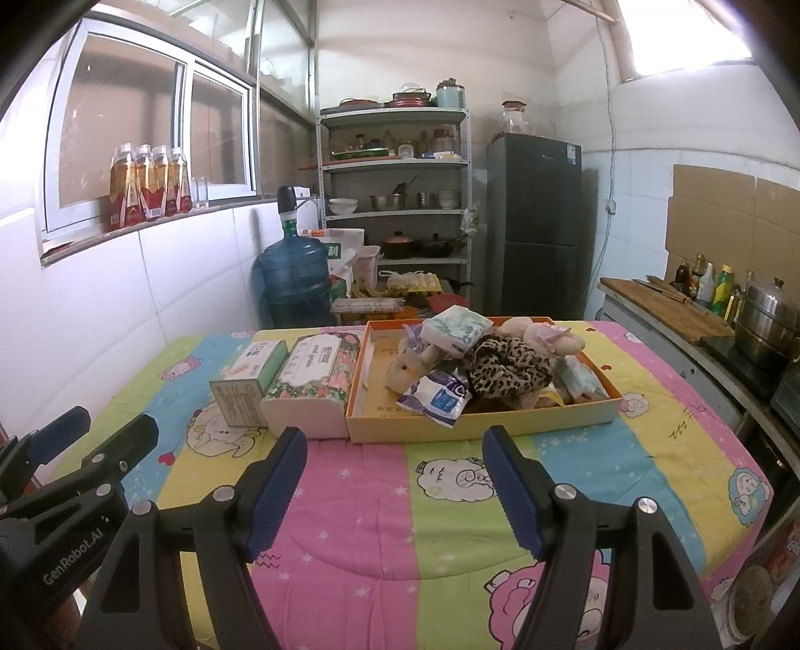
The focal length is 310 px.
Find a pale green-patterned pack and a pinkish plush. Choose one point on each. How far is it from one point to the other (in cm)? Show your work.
Pale green-patterned pack: pixel (458, 325), depth: about 32.6 cm
Pinkish plush: pixel (544, 337), depth: about 30.2 cm
Offset in the image plane: about 9.3 cm
Depth offset = 32.6 - 30.2 = 2.4 cm
Straight-line distance = sqrt(offset in the image plane^2 + depth offset^2) = sqrt(9.3^2 + 2.4^2) = 9.6 cm
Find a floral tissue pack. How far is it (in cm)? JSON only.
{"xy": [313, 385], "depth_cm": 28.5}
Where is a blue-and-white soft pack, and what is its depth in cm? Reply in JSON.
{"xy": [437, 397], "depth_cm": 27.6}
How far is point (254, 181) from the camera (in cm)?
109.4
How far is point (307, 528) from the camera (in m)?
0.208
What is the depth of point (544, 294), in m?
1.938
